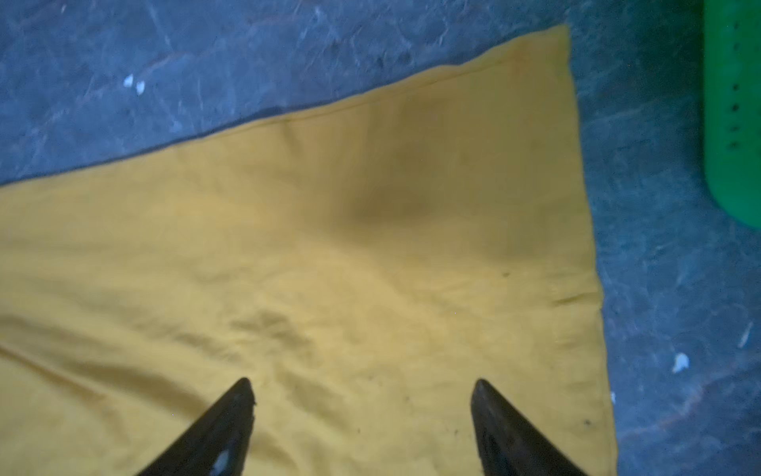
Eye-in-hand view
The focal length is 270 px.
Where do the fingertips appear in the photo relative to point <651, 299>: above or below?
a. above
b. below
b
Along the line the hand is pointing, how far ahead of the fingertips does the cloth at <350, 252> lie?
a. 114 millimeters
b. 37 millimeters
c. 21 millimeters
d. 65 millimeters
d
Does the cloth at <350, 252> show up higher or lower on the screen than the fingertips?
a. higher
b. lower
a
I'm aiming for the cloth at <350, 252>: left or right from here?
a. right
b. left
b
